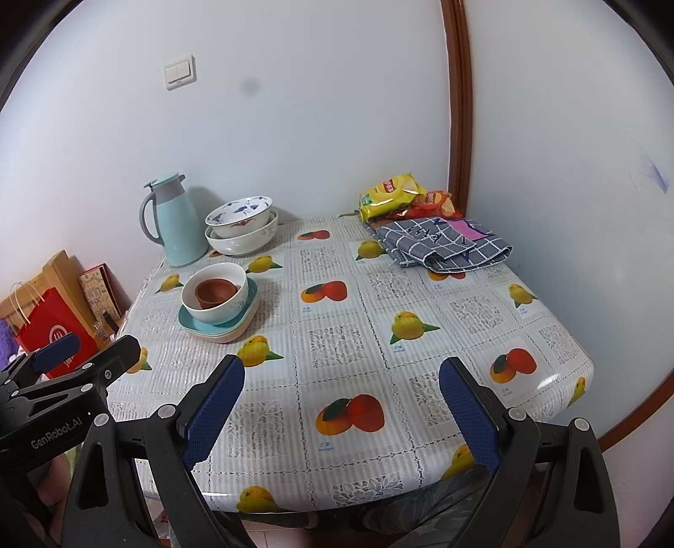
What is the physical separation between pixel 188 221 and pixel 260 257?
0.743 ft

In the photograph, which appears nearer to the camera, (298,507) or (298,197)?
(298,507)

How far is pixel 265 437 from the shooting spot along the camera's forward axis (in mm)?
267

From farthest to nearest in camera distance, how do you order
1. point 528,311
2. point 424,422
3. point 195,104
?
point 195,104, point 528,311, point 424,422

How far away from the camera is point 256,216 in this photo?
1.813 feet

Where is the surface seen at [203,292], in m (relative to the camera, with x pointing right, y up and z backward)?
(-0.234, -0.008, -0.395)

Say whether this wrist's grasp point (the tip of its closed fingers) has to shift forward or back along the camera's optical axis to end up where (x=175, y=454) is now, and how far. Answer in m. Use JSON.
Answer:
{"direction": "back", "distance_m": 0.078}

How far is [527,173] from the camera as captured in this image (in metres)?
0.476

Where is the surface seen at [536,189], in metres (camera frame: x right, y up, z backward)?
(0.467, 0.237, -0.465)

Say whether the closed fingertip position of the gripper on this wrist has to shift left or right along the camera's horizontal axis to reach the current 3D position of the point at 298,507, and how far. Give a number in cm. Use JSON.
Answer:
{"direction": "left", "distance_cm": 4.9}

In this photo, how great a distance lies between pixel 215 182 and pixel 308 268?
39.5 cm

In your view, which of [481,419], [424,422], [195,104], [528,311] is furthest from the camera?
[195,104]

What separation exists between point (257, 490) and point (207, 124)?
781mm

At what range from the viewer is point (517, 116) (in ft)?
1.411

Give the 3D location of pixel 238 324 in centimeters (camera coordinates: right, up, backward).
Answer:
(-16.1, -5.7, -37.9)

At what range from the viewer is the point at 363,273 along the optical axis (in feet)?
1.673

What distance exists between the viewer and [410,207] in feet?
2.122

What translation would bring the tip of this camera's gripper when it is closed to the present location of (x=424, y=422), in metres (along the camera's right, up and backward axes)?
(0.097, -0.125, -0.142)

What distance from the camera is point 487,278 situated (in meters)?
0.469

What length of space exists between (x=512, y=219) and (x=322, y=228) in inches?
20.78

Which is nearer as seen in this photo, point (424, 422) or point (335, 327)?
point (424, 422)

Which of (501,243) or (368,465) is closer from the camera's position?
(368,465)

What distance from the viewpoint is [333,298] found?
46.0cm

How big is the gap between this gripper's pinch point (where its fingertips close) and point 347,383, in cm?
21.4

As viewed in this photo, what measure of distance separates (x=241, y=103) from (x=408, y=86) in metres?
0.474

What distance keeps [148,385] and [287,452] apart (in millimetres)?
263

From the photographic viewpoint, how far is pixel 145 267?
70.2 centimetres
